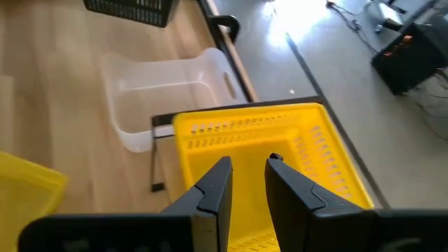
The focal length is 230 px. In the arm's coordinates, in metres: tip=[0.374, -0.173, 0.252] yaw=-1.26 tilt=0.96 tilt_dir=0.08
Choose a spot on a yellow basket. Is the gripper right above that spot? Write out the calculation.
Yellow basket: at (281, 139)
Where the gripper would land: (176, 233)
Gap right in the picture: about 0.088 m
Gap up in the picture: about 0.085 m
Picture right, in the arm's axes = (cos(yaw), sin(yaw)) = (cos(-1.26), sin(-1.26)) = (0.306, -0.952)
Picture up, in the arm's axes = (-sin(yaw), cos(yaw)) = (0.952, 0.306)
Move = gap right * picture right + gap up * picture up = 0.088 * (0.306, -0.952) + 0.085 * (0.952, 0.306) = (0.108, -0.058) m
Target = tip + move = (0.374, -0.173) + (0.108, -0.058) = (0.482, -0.231) m
Distance to move = sqrt(0.108^2 + (-0.058)^2) = 0.123 m
Lined up (within 0.02 m)? 0.123 >= 0.02, so no
